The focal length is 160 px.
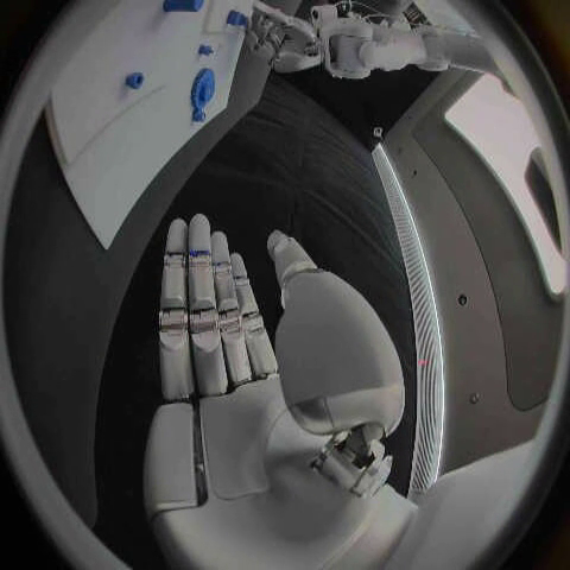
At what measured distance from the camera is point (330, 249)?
0.912 metres

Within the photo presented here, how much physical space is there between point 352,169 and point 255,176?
47.92 inches

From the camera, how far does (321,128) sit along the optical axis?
149.5cm

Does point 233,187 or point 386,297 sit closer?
point 233,187

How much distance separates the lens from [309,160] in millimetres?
1124

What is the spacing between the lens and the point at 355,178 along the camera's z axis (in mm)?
1412

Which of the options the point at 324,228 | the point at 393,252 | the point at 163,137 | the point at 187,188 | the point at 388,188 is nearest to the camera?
the point at 163,137

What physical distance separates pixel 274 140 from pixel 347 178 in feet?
2.437

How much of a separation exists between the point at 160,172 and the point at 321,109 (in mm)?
2644

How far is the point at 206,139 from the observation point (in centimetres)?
31.3

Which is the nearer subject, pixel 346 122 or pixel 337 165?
pixel 337 165

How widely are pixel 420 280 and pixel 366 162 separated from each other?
1497 mm

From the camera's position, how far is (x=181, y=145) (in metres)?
0.219

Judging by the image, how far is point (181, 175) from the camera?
279 mm

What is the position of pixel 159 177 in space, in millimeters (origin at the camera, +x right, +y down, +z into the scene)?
(-206, -148, 205)

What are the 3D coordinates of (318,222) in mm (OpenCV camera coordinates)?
(238, -306, 935)

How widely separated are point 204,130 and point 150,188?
0.189 m

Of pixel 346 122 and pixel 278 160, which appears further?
pixel 346 122

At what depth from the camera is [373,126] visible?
1921 millimetres

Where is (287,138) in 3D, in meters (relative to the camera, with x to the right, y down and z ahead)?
(0.067, -0.969, 1.111)

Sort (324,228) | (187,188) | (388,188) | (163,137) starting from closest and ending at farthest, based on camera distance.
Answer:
(163,137) → (187,188) → (324,228) → (388,188)

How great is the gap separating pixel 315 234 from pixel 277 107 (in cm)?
130.0

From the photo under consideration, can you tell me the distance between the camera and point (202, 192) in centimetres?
66.4
